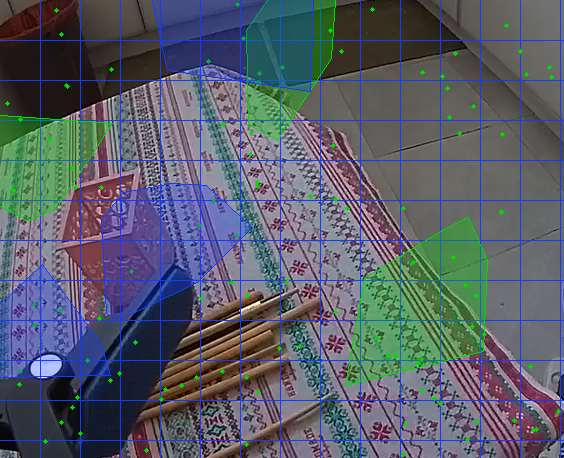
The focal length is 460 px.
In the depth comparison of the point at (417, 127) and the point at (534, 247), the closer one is the point at (534, 247).
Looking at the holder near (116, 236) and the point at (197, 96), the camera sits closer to the holder near (116, 236).
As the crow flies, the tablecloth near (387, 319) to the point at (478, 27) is 84 centimeters.
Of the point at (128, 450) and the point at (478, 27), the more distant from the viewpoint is the point at (478, 27).
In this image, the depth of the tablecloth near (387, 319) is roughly 38 centimeters.
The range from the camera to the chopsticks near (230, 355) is 39 centimeters.
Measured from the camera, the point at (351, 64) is 112 centimeters away.
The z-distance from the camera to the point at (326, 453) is 32 centimeters.
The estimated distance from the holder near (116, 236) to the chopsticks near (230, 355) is 13 centimeters.
